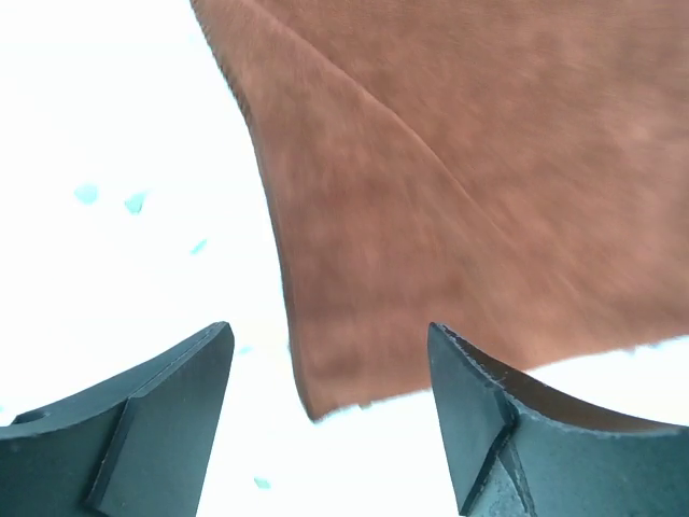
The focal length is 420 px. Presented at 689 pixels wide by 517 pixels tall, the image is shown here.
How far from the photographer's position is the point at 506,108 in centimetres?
21.9

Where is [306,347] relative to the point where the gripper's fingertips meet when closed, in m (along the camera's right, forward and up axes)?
(-0.016, 0.076, -0.021)

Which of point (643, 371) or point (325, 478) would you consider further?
point (643, 371)

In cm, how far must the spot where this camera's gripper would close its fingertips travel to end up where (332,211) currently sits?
8.2

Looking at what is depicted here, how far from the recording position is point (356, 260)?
0.724 feet

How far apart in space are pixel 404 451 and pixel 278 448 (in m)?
0.074

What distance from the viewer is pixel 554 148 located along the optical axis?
0.749ft

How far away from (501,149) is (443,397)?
150 millimetres

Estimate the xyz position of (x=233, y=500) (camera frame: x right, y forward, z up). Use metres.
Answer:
(-0.067, 0.234, -0.134)

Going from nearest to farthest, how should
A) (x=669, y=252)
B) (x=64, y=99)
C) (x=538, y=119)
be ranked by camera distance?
(x=64, y=99)
(x=538, y=119)
(x=669, y=252)

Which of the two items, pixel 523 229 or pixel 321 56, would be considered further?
pixel 523 229

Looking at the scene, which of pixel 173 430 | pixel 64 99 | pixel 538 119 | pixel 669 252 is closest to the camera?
pixel 173 430

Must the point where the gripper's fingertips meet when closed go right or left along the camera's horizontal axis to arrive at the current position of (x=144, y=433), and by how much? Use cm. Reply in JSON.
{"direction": "left", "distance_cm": 3.4}

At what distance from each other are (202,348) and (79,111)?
13.9 cm

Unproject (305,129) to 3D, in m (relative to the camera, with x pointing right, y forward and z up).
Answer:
(-0.023, 0.204, 0.064)

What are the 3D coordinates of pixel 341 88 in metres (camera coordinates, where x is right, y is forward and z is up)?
(-0.005, 0.203, 0.084)

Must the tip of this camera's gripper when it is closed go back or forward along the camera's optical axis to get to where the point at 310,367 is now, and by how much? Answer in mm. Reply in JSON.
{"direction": "forward", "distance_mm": 79}

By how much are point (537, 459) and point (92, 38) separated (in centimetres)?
22.4

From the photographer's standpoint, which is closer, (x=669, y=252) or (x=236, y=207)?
(x=236, y=207)

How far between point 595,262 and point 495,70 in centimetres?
12.5

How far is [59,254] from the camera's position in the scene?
195 mm

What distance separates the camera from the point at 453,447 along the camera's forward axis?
0.373ft

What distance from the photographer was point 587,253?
0.244 metres

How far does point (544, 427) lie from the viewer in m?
0.063

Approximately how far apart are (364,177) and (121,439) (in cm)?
16.5

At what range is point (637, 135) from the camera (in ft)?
0.774

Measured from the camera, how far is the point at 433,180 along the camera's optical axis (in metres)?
0.220
